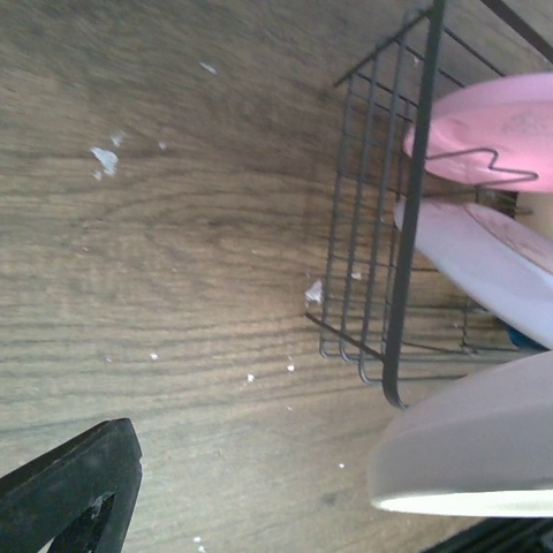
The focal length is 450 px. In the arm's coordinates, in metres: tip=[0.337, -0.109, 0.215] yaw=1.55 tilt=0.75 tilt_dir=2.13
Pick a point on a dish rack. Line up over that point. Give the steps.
Dish rack: pixel (424, 323)
Where the gripper would land: (124, 328)
Offset right in the picture ≈ 0.260 m
Offset up in the picture ≈ -0.023 m
Picture right, in the arm's axes = (cos(yaw), sin(yaw)) = (cos(1.55), sin(1.55)) = (0.021, 1.000)
Picture up, in the arm's axes = (-sin(yaw), cos(yaw)) = (-1.000, 0.021)
Move = offset right * picture right + offset up * picture up = 0.260 * (0.021, 1.000) + (-0.023) * (-1.000, 0.021) = (0.028, 0.260) m
Target = tip + move = (0.337, -0.109) + (0.028, 0.260) = (0.365, 0.151) m
Distance to move = sqrt(0.028^2 + 0.260^2) = 0.262 m
Already lined up (within 0.02 m)? 0.262 >= 0.02, so no
